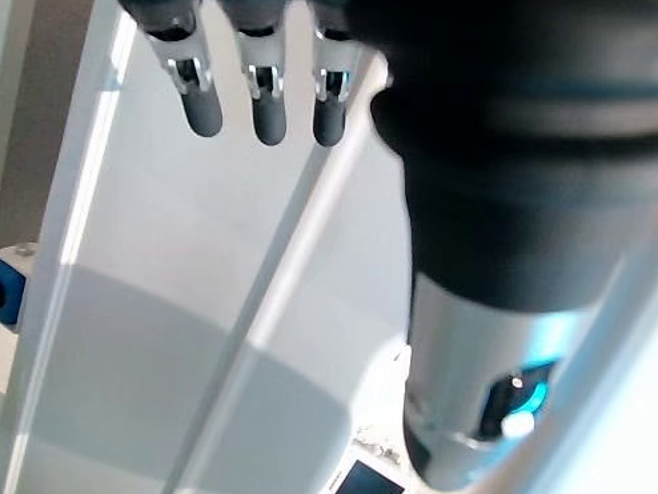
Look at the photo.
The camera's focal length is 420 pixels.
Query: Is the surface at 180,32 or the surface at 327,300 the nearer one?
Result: the surface at 180,32
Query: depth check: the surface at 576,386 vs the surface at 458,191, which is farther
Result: the surface at 576,386
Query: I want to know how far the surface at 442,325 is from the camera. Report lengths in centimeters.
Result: 7.0 centimetres
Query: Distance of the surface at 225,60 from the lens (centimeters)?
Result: 19.5 centimetres
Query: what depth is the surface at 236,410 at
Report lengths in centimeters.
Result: 20.5 centimetres
